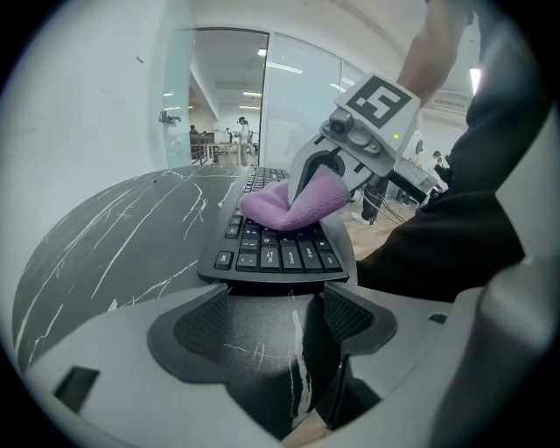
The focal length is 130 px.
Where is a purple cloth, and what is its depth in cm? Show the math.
Location: (325, 193)
Edges: (249, 218), (345, 185)
Span in pixels = √((345 − 249)² + (218 − 185)²) = 102 px
Actual span ≈ 10.7 cm
Depth = focal length × actual span / span in pixels = 130 × 10.7 / 102 = 13.6 cm
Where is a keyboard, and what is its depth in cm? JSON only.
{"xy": [241, 249], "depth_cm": 11.7}
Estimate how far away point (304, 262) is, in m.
0.114
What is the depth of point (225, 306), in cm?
8.8
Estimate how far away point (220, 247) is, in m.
0.117
